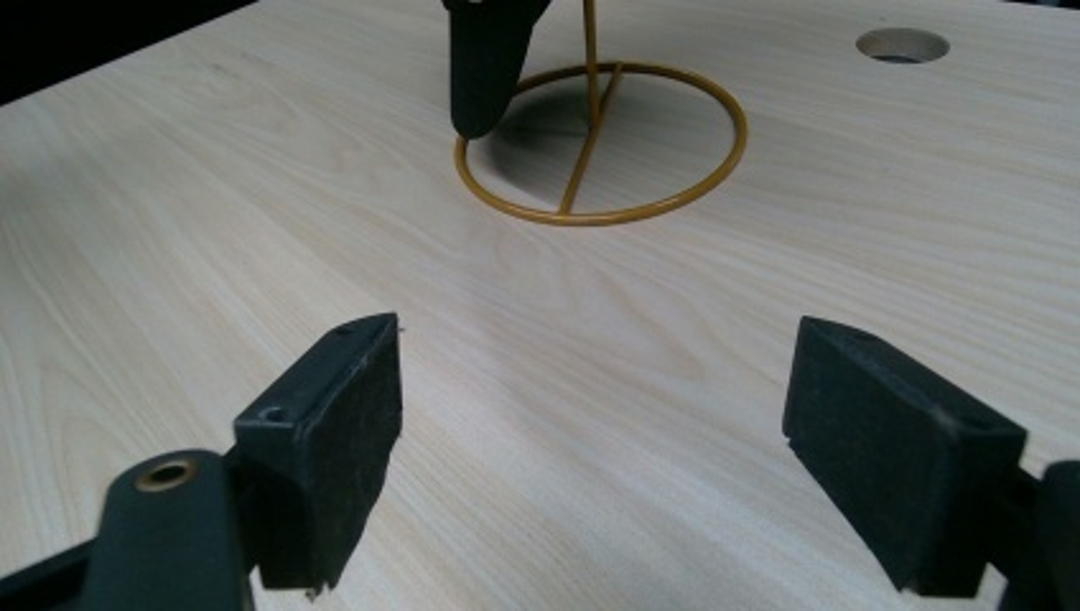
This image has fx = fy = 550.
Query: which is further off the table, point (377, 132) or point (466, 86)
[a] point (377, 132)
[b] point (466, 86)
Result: [b] point (466, 86)
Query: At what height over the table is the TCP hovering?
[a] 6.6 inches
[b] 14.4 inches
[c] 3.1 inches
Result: [c] 3.1 inches
